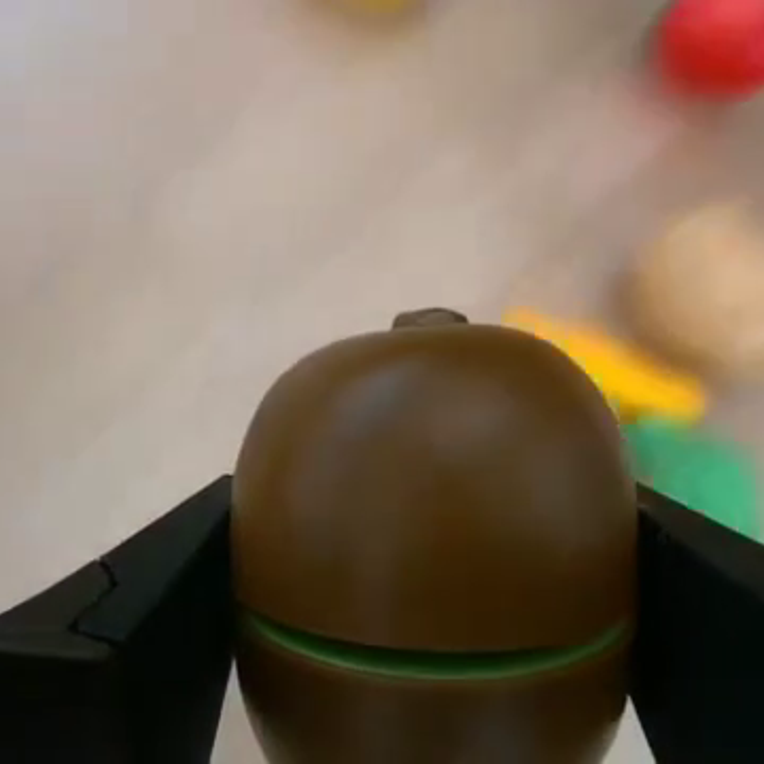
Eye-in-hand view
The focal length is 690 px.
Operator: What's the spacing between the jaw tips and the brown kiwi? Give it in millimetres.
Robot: Estimated at 38 mm.
